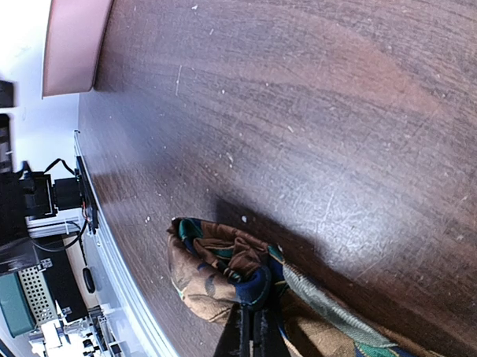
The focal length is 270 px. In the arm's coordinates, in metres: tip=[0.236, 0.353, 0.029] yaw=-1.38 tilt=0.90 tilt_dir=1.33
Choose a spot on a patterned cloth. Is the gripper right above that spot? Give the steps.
Patterned cloth: at (222, 267)
Spot straight below the gripper: (282, 299)
Error right in the picture: about -0.010 m
Error up in the picture: about 0.019 m
Picture right, in the arm's axes = (cos(yaw), sin(yaw)) = (cos(-1.38), sin(-1.38)) = (0.190, -0.982)
Picture up, in the arm's axes = (-sin(yaw), cos(yaw)) = (0.982, 0.190)
Move = error right * picture right + error up * picture up = -0.010 * (0.190, -0.982) + 0.019 * (0.982, 0.190) = (0.017, 0.013) m
Goal = tip + move = (0.236, 0.353) + (0.017, 0.013) = (0.253, 0.366) m
Distance to move = sqrt(0.017^2 + 0.013^2) = 0.021 m
Lined up (within 0.02 m)? 0.021 >= 0.02, so no
